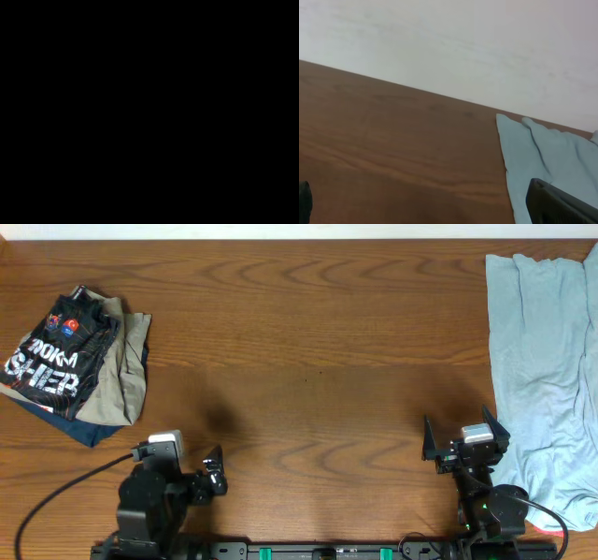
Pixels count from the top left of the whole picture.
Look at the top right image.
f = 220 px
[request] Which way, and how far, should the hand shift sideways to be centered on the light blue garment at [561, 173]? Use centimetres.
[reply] For the light blue garment at [561, 173]: 27.2 centimetres to the right.
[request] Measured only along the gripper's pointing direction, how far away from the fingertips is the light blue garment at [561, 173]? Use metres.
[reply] That'd be 0.262 metres.
